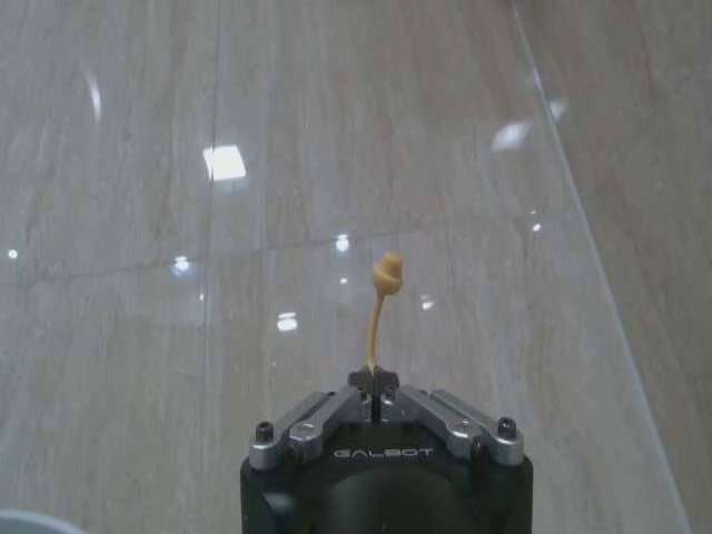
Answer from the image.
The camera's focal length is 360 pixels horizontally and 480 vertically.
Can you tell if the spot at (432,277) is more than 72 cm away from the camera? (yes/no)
No
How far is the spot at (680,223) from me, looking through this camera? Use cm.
Its depth is about 33.7 cm.
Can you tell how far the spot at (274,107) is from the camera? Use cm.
It's 52.3 cm away.
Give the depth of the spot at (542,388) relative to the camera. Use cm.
39.2 cm or so.
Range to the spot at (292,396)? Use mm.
Maybe 390 mm.
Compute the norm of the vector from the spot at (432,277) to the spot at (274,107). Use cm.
They're about 29.6 cm apart.
